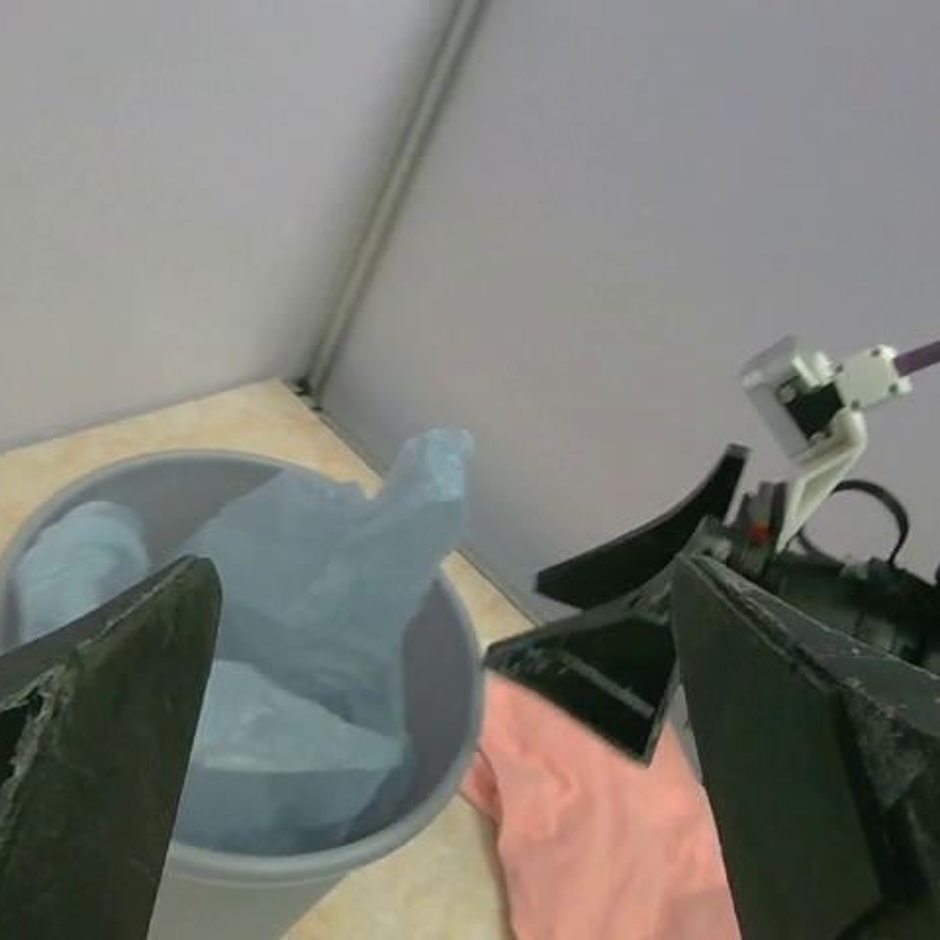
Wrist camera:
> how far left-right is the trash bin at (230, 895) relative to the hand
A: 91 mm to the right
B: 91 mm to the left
B
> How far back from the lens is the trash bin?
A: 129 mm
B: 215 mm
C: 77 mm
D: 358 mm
D
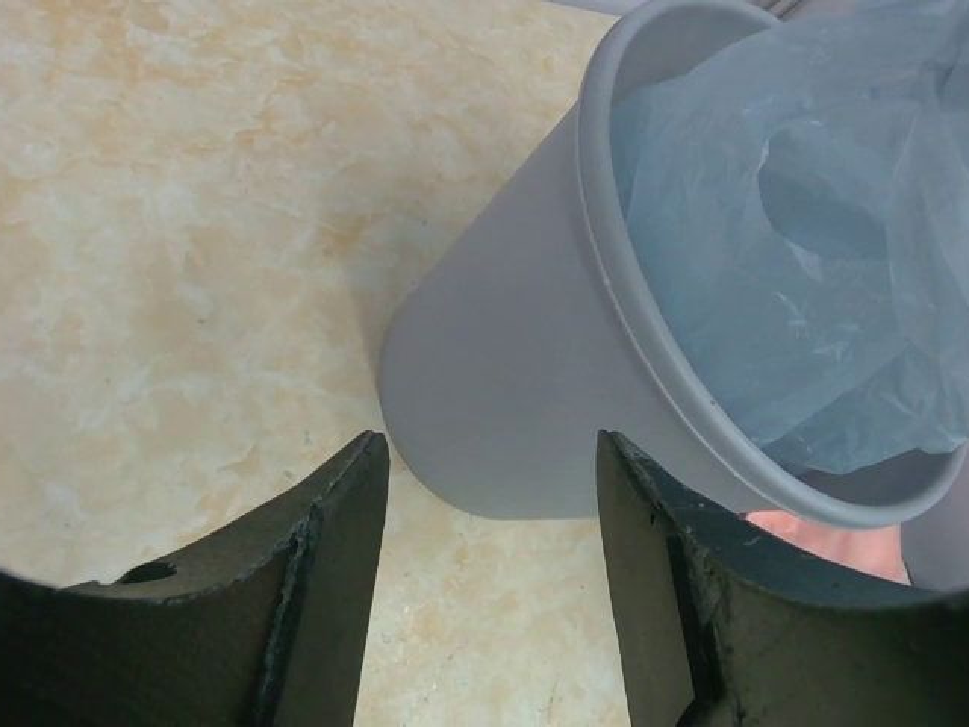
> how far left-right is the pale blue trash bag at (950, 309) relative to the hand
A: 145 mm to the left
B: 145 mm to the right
B
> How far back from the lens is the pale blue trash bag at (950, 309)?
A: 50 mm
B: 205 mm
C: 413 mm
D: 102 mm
B
